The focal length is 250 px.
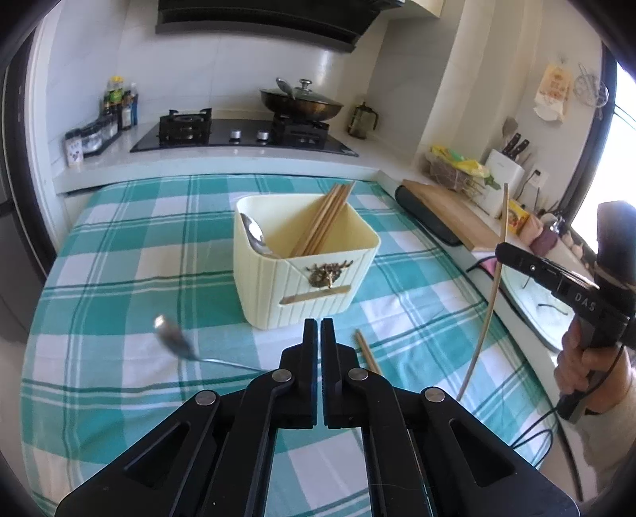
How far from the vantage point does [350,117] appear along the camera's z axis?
1143 millimetres

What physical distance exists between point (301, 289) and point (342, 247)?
0.106 meters

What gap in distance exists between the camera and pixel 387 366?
30.4 cm

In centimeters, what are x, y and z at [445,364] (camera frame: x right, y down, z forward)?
(20.2, 15.7, 32.0)

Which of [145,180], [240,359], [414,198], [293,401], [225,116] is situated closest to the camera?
[293,401]

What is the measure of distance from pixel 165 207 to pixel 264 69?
0.852 meters

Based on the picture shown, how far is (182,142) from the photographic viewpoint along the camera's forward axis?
592mm

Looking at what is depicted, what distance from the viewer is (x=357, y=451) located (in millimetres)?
211

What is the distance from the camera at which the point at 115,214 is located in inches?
15.40

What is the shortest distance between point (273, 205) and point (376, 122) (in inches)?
39.28

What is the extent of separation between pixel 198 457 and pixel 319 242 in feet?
1.017

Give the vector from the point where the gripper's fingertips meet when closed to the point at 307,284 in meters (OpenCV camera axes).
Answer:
(-0.009, -0.012, 0.139)

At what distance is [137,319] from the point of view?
258 mm

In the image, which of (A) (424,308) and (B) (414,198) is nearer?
(A) (424,308)

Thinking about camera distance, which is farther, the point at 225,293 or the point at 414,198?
the point at 414,198

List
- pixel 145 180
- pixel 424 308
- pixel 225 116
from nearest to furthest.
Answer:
pixel 424 308 < pixel 145 180 < pixel 225 116

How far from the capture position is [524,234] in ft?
2.278

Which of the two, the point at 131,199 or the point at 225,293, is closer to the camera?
the point at 225,293

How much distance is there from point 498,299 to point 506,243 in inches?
13.19

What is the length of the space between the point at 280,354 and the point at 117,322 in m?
0.228

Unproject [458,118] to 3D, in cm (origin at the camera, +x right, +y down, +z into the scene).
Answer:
(60.3, -61.4, 77.8)

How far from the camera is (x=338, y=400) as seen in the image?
0.068 m

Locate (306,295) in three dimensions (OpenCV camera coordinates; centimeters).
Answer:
(-1.1, 3.8, 28.5)

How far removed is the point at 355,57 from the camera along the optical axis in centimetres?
89.7

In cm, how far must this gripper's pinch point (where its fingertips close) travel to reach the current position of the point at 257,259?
11.9

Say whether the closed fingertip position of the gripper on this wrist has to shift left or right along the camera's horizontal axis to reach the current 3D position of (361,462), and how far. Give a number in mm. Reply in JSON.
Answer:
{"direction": "right", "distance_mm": 51}

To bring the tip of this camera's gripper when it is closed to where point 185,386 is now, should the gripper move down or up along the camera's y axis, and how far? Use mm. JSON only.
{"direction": "down", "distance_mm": 103}
